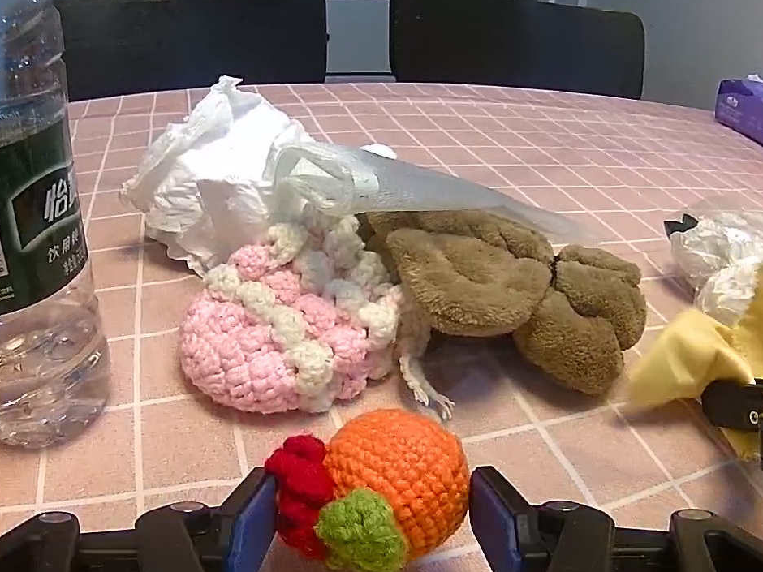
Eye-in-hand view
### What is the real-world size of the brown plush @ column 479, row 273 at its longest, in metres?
about 0.121m

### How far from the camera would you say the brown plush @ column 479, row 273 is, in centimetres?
about 22.7cm

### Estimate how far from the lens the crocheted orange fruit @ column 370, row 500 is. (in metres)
about 0.130m

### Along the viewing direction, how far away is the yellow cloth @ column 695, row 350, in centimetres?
about 22.1cm

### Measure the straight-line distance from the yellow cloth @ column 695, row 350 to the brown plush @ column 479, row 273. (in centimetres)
about 9.4cm

